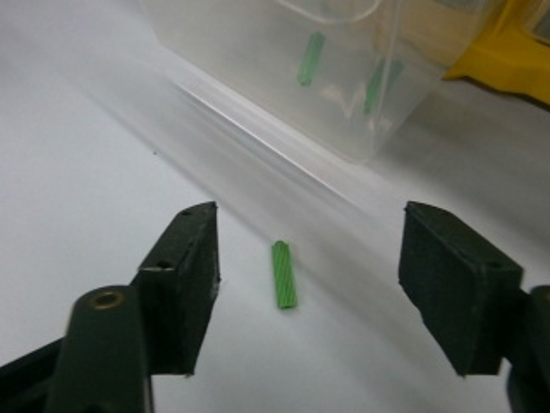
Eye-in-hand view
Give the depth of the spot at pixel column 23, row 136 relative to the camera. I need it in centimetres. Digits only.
19
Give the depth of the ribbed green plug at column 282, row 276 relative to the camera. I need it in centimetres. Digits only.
14
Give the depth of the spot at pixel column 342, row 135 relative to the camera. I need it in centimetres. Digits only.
17
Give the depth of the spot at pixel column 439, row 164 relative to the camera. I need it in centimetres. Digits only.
15
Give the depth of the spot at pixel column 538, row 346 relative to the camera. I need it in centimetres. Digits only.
6
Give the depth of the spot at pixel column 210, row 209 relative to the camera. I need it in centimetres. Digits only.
9
